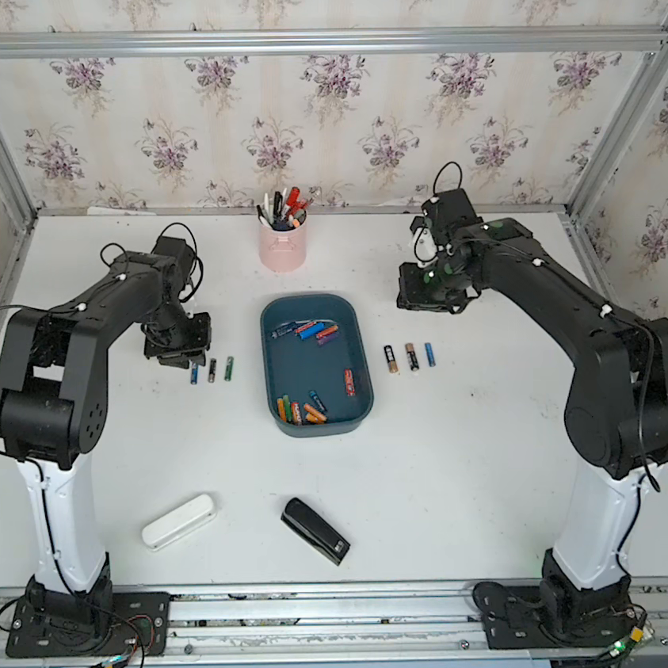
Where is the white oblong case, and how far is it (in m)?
(160, 530), 0.793 m
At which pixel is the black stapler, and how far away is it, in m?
(322, 540), 0.785 m
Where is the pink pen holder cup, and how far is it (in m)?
(281, 253), 1.096 m
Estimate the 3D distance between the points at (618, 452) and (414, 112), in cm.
75.2
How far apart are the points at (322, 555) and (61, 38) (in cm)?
90.5
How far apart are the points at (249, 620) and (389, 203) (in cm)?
83.4
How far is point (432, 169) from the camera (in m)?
1.200
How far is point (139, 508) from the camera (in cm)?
82.8
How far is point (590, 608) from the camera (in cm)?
65.3
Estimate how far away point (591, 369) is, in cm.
51.2
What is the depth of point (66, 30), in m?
0.969
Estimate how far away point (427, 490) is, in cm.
86.2
